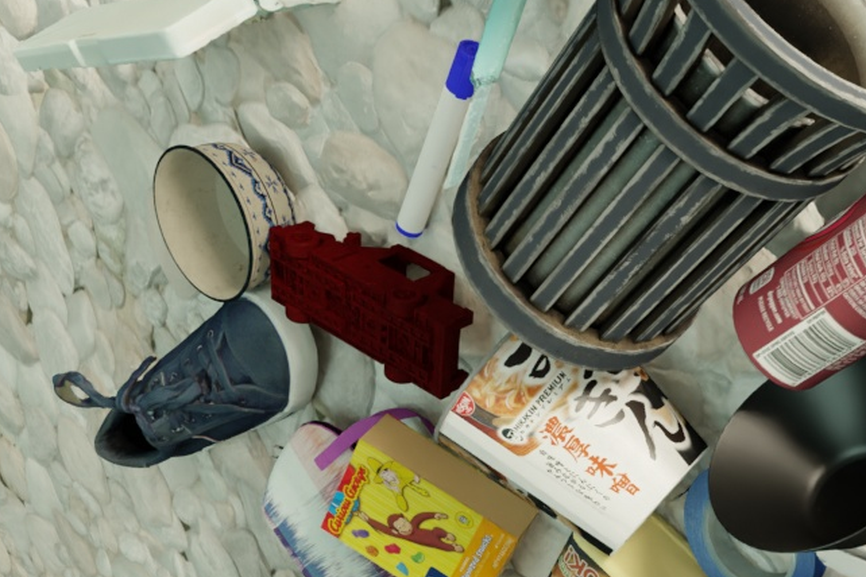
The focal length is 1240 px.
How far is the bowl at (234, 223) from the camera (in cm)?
90.8
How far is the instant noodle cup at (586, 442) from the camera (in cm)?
72.0
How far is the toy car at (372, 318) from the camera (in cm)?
83.2
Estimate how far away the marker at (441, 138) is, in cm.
76.8
